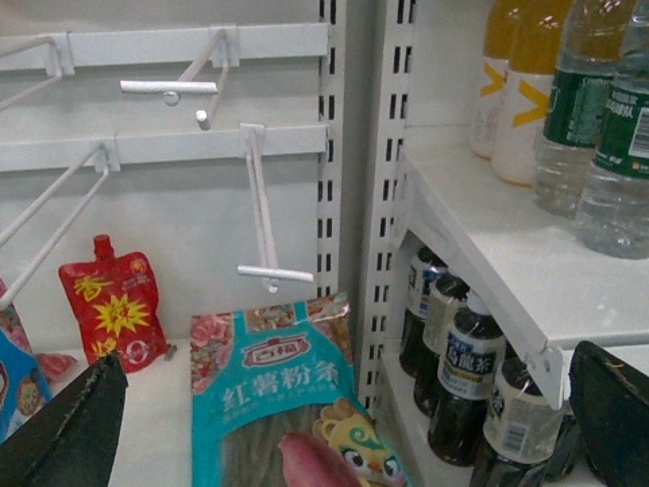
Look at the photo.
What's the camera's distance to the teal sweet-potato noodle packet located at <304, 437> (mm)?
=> 484 mm
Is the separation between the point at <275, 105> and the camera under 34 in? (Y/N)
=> Y
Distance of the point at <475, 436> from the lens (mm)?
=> 564 mm
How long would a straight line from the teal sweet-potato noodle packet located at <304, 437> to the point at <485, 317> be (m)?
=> 0.201 m
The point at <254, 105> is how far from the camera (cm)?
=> 56.1 cm
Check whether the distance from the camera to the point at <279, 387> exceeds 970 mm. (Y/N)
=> N
